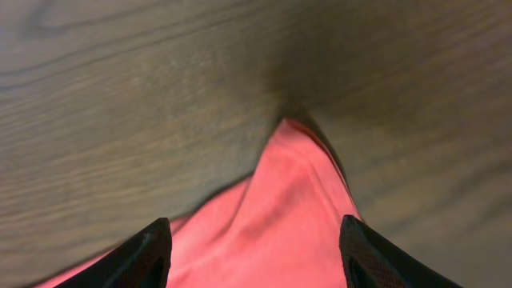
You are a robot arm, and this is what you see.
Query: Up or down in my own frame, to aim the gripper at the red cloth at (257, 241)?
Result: down
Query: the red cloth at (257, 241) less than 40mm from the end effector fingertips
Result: no
